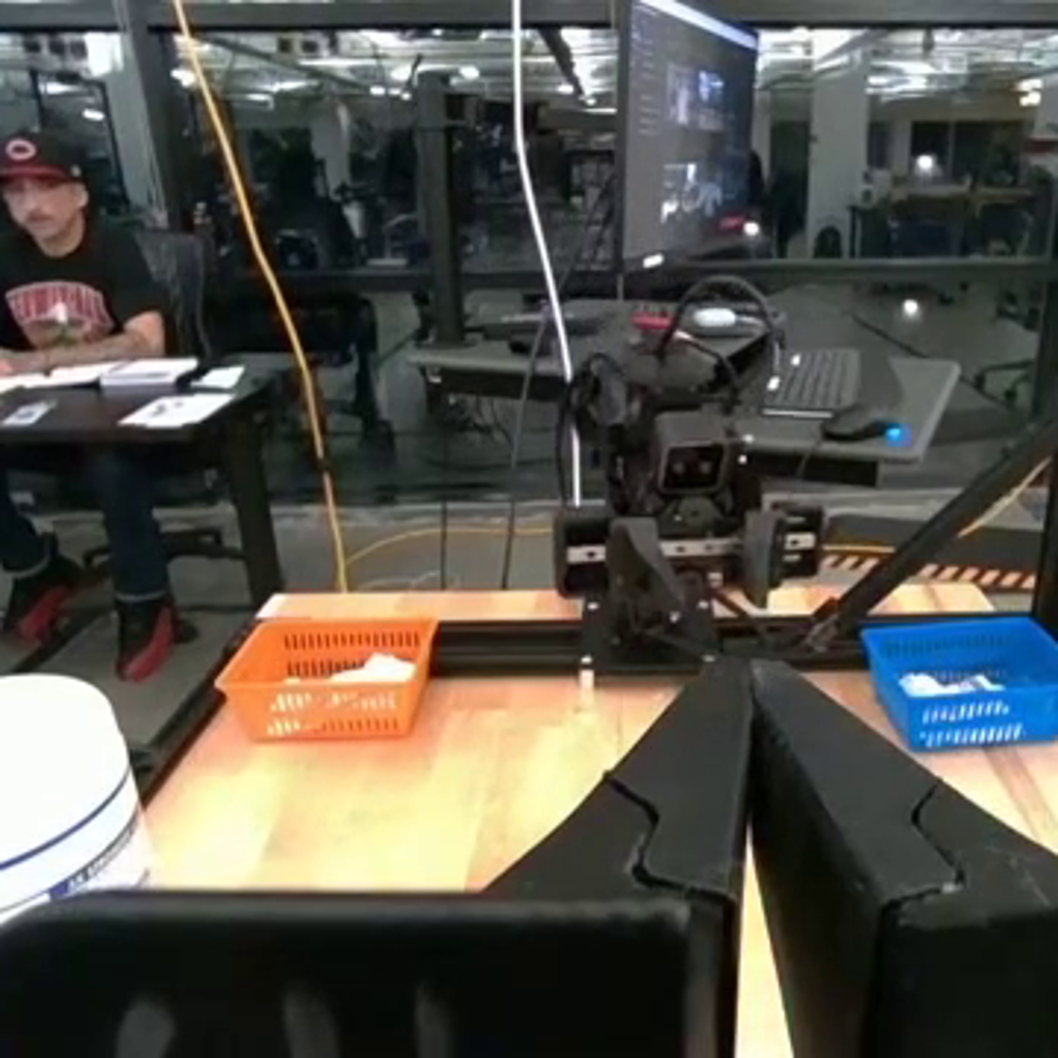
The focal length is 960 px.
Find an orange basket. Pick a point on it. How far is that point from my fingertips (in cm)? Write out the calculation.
Where the fingertips would meet: at (748, 705), depth ≈ 11.0 cm
Orange basket: at (289, 703), depth ≈ 74.7 cm
Forward = object depth − fingertip depth = 74.7 − 11.0 = 63.7 cm
Right of the fingertips ≈ -30.2 cm
Down from the fingertips ≈ 11.1 cm
Distance = √(forward² + right² + down²) = √(63.7² + (-30.2)² + 11.1²) = 71.4 cm
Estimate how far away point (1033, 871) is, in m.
0.060
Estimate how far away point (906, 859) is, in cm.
6.2
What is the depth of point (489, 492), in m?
3.430
